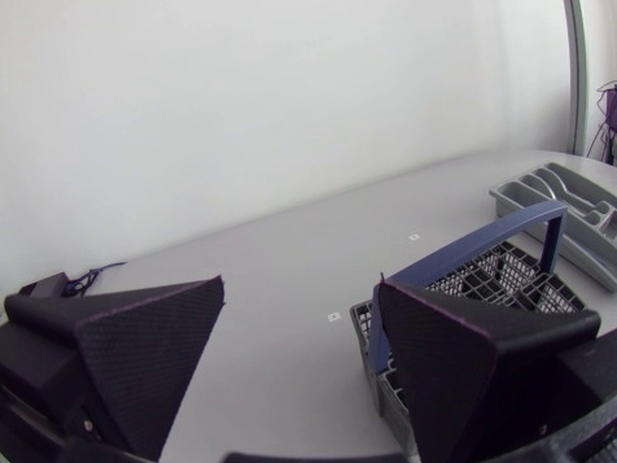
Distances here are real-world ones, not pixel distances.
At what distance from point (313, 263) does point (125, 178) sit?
0.50 metres

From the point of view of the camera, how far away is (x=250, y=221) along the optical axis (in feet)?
2.47

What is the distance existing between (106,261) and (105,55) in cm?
55.1

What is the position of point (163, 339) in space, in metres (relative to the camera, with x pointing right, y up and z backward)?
(-0.040, -0.030, -0.070)

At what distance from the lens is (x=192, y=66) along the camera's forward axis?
0.54m

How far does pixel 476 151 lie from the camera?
0.83m

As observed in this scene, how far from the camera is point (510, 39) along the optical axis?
0.66 m

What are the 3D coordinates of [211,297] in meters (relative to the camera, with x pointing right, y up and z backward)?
(-0.035, -0.024, -0.101)

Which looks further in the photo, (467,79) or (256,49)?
(467,79)

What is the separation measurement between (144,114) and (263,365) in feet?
1.88

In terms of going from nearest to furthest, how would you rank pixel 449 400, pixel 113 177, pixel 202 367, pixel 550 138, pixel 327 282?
pixel 449 400 → pixel 202 367 → pixel 327 282 → pixel 113 177 → pixel 550 138

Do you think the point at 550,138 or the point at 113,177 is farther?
the point at 550,138

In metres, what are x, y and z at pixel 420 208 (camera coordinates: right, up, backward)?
(0.253, 0.050, -0.629)

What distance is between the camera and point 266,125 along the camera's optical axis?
2.122 feet

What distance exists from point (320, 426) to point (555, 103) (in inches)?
55.26

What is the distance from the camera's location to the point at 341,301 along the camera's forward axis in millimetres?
458

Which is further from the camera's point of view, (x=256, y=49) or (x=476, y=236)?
(x=256, y=49)

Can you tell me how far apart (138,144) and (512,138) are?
1.20 meters

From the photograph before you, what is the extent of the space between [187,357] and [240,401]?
0.32 meters

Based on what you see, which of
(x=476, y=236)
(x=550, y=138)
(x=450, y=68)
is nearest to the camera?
(x=476, y=236)

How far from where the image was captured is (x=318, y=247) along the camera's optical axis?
59.6 cm

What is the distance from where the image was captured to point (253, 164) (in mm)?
685

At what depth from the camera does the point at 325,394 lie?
12.89 inches
